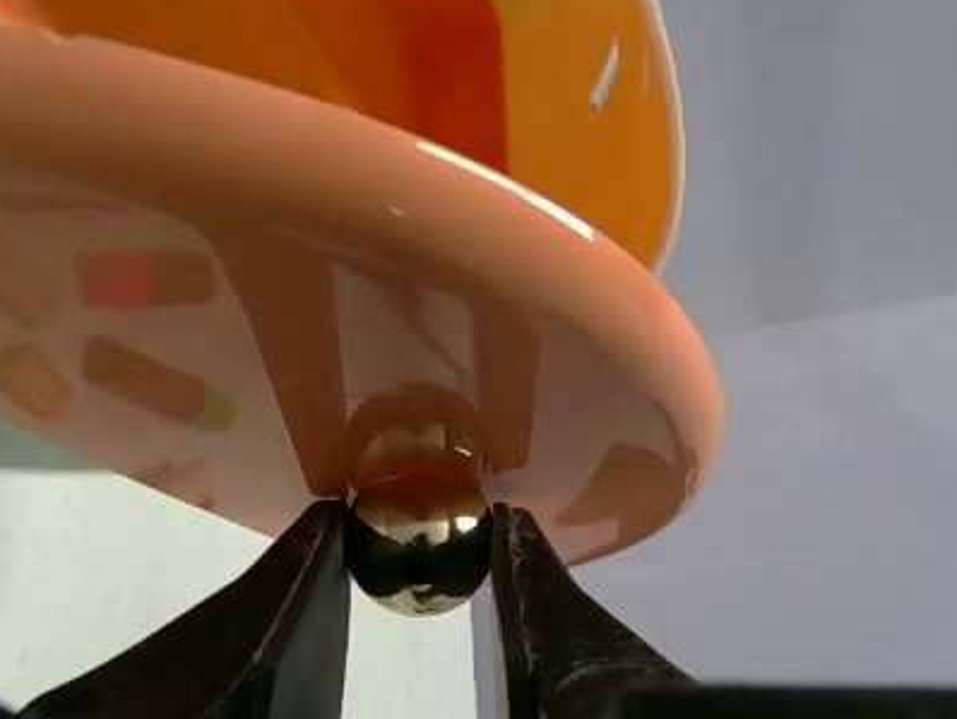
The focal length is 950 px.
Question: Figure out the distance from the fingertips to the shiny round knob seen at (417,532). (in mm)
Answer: 17

